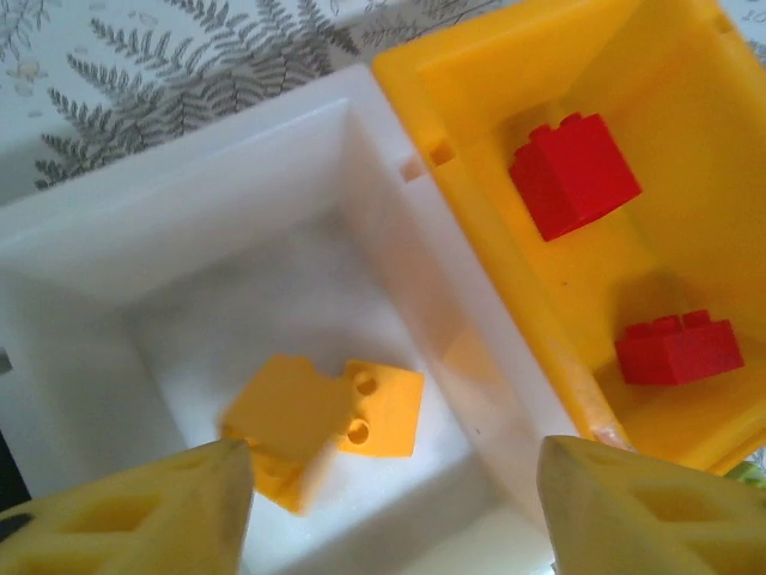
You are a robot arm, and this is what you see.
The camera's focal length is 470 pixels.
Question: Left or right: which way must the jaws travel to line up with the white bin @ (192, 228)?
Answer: Left.

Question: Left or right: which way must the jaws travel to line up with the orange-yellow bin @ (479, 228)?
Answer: Right.

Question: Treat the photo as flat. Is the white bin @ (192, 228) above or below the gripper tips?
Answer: Above.

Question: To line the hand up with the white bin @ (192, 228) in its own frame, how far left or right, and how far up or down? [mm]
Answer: Left: 65 millimetres; up: 24 millimetres.

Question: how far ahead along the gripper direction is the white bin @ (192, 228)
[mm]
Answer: 74 millimetres.

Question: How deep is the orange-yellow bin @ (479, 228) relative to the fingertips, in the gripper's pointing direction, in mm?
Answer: 53 millimetres.

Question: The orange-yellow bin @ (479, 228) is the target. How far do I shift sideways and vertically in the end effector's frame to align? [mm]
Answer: Right: 23 millimetres; up: 31 millimetres.

